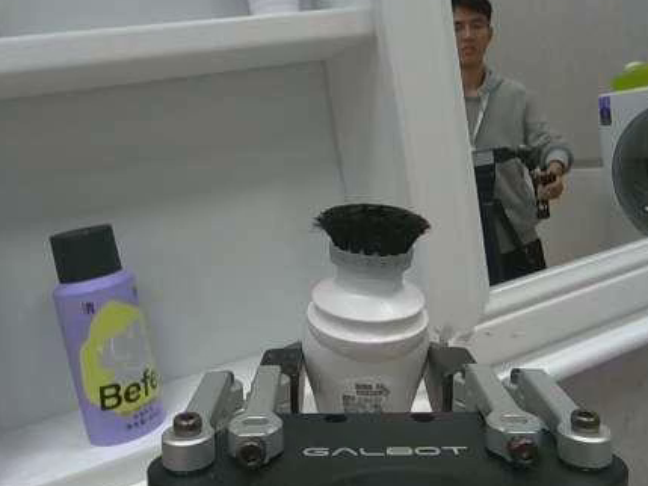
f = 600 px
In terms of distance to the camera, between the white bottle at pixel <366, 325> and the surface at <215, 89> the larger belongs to the surface at <215, 89>.
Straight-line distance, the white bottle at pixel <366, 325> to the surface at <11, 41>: 24 cm.
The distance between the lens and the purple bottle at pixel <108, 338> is 33 cm.
